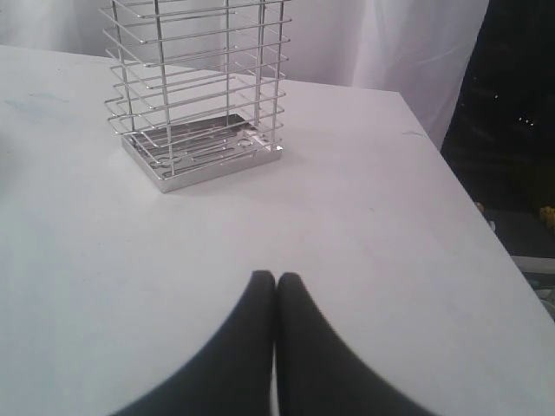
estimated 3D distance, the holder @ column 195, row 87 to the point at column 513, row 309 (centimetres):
54
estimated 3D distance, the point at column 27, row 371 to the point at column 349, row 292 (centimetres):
24
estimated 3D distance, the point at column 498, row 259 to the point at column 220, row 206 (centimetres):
27
